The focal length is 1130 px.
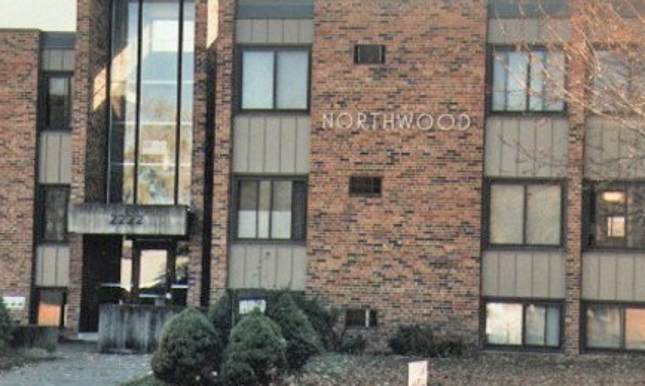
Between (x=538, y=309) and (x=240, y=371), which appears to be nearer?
(x=240, y=371)

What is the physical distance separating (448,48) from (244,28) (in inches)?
172

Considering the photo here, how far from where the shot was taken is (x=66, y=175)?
1036 inches

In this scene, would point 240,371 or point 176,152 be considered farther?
point 176,152

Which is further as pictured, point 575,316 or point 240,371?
point 575,316

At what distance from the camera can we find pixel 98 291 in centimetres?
2617

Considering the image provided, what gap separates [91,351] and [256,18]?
25.5 ft

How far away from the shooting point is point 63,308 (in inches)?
1031

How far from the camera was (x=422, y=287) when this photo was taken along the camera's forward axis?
23.3 metres

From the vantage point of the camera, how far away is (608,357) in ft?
74.7

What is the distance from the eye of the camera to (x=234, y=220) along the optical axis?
2435cm

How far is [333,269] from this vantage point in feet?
77.7

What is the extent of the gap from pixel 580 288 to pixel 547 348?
4.63 feet

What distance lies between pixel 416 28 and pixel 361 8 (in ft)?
4.09

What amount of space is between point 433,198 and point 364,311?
9.00ft

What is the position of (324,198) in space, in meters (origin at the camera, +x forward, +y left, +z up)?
(23.81, -0.05, -0.11)

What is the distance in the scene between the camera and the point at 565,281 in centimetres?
2296

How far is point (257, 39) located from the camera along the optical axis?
24194mm

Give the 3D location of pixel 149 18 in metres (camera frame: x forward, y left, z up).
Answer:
(26.12, 3.97, 4.01)

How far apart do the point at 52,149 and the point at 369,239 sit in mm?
7979

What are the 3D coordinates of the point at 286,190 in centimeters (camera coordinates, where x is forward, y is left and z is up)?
(2426, 78, 5)
